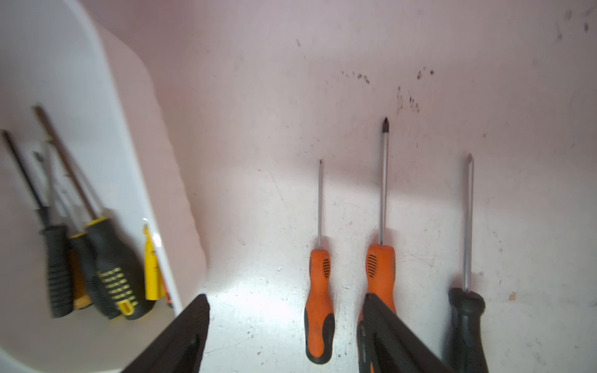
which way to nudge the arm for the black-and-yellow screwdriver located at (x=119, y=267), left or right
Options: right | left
left

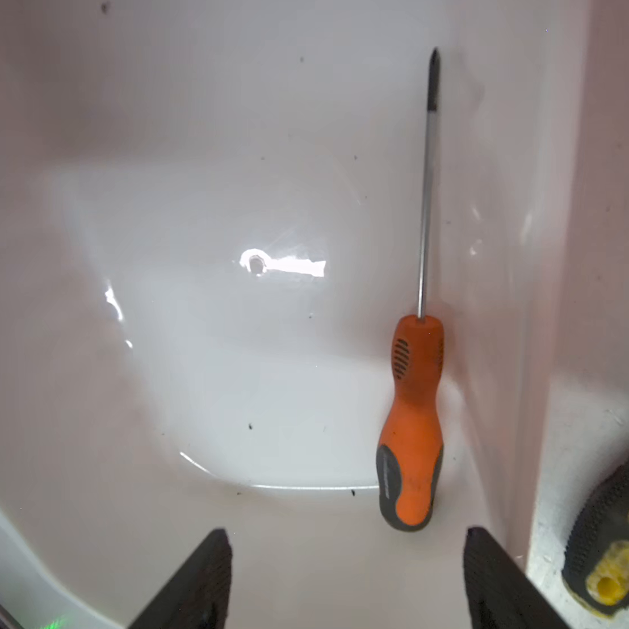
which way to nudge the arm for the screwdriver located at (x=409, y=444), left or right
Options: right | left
right

